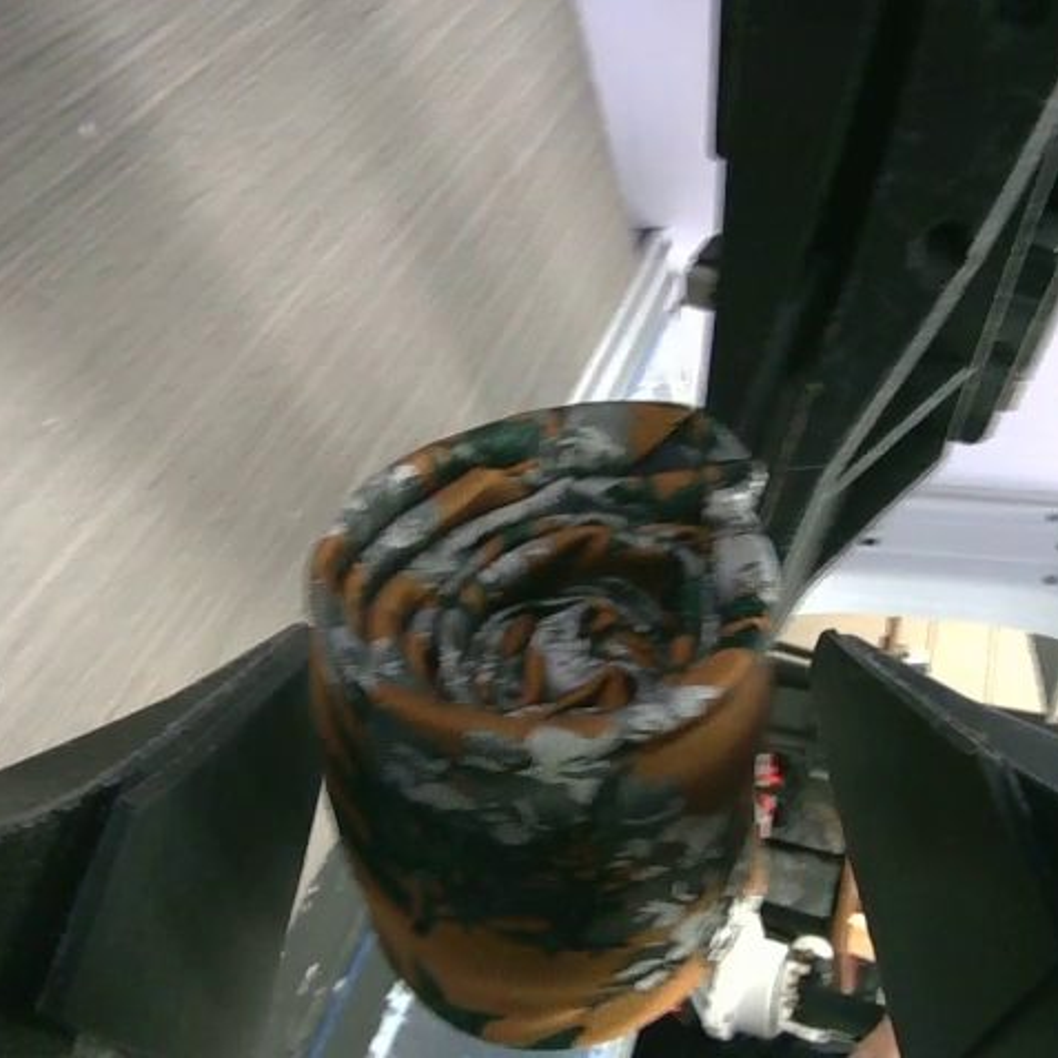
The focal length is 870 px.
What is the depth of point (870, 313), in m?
0.137
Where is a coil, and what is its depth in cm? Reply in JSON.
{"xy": [548, 726], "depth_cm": 9.4}
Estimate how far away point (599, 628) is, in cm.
12.3
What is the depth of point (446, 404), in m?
0.460
